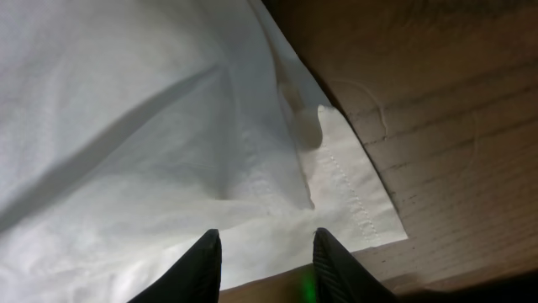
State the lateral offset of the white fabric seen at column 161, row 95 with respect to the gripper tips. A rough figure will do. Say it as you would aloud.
Five centimetres to the left.

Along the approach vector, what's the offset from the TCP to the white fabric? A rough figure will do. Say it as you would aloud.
Five centimetres.

